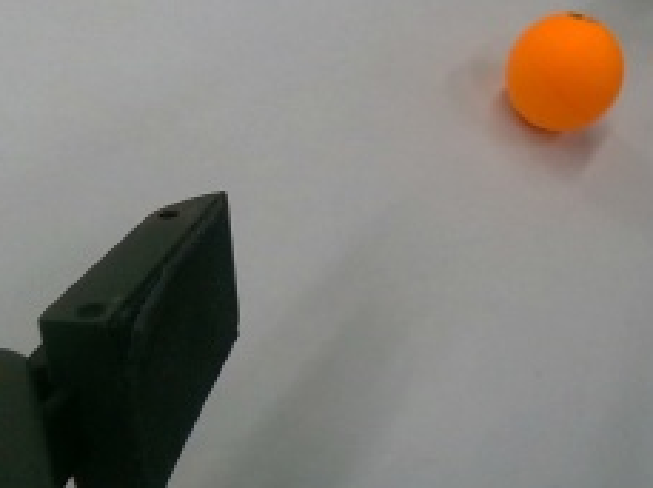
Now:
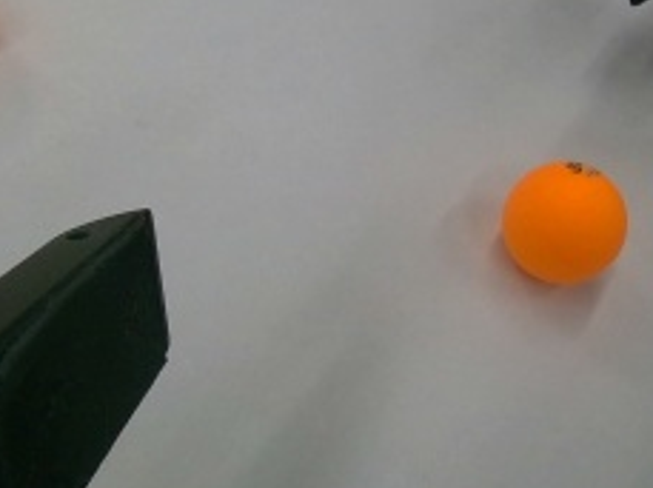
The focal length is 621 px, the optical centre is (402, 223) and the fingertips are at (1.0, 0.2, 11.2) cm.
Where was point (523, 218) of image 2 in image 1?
[526, 62]
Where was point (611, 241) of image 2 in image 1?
[609, 86]
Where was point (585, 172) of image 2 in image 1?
[585, 20]
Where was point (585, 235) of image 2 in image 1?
[584, 81]
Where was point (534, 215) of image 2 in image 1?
[537, 58]
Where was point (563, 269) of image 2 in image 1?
[563, 115]
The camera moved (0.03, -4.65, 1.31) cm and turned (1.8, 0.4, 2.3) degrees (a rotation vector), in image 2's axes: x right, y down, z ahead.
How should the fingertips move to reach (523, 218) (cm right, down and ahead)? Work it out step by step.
In image 1: (526, 62)
Lens distortion: small
Without the rotation = (526, 62) rotated by (-1.8, -0.4, -2.3) degrees = (514, 78)
Disparity in y = 78 - 218 = -140 px
Pixels from centre = 78 - 223 = -145 px
Depth = (focal length * move down - pixels from centre * move ahead) / disparity = (621 * (-4.65) - (-145) * 1.31) / (-140) = (-2887.65 - (-189.95)) / (-140) = -2697.7 / (-140) = 19.3 cm
Right of the camera = (x - centre x) * depth / focal length = (523 - 402) * 19.3 / 621 = 3.8 cm
Down from the camera = (y - centre y) * depth / focal length = (218 - 223) * 19.3 / 621 = -0.2 cm
Offset = (right, down, depth) - fingertips = (3.8, -0.2, 19.3) - (1.0, 0.2, 11.2) = (2.8, -0.4, 8.1) cm
Would the fingertips close on that exact spot? no
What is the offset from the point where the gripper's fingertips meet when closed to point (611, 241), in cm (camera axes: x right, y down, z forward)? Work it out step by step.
In image 1: (609, 86)
Lens distortion: small
Without the rotation = (609, 86) rotated by (-1.8, -0.4, -2.3) degrees = (598, 99)
Disparity in y = 99 - 241 = -142 px
Pixels from centre = 99 - 223 = -124 px
Depth = (focal length * move down - pixels from centre * move ahead) / disparity = (621 * (-4.65) - (-124) * 1.31) / (-142) = (-2887.65 - (-162.44)) / (-142) = -2725.21 / (-142) = 19.2 cm
Right of the camera = (x - centre x) * depth / focal length = (611 - 402) * 19.2 / 621 = 6.5 cm
Down from the camera = (y - centre y) * depth / focal length = (241 - 223) * 19.2 / 621 = 0.6 cm
Offset = (right, down, depth) - fingertips = (6.5, 0.6, 19.2) - (1.0, 0.2, 11.2) = (5.5, 0.4, 8.0) cm
Would the fingertips close on that exact spot? no
